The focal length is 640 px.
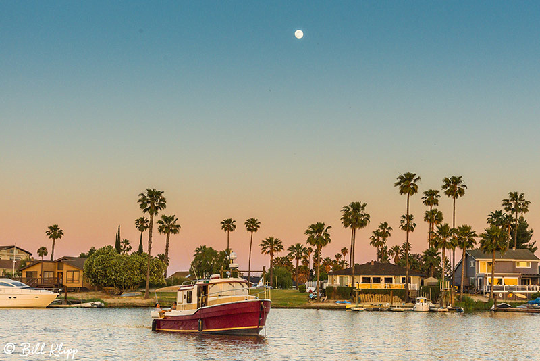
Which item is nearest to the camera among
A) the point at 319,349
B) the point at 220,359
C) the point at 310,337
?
the point at 220,359

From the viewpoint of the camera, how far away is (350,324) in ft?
235

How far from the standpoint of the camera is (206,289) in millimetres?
49500

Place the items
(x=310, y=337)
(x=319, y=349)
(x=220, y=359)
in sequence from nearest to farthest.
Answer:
(x=220, y=359) → (x=319, y=349) → (x=310, y=337)

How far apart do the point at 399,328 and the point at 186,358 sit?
33025 millimetres

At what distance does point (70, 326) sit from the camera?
6362 centimetres

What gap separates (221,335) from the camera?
49.6 m

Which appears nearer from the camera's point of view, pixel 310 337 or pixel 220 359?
pixel 220 359

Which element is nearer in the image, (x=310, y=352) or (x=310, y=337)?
(x=310, y=352)

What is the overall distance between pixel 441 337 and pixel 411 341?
5182 millimetres

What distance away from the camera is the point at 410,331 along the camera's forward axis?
210 feet

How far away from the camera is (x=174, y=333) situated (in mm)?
53656

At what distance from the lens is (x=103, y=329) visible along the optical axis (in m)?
60.7

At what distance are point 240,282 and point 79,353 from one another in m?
13.1

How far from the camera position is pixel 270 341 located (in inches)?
1992

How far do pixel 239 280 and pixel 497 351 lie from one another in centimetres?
2043

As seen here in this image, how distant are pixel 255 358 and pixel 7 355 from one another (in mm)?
15841

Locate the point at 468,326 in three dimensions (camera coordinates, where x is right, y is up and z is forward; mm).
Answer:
(21799, -16080, 69938)

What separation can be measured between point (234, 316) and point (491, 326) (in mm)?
35792

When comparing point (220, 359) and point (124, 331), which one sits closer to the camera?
point (220, 359)

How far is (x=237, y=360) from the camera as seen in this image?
39.0 meters

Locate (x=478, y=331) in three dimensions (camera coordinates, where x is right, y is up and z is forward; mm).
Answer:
(21077, -15220, 64125)

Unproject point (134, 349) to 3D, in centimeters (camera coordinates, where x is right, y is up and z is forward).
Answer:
(-961, -1201, 4516)
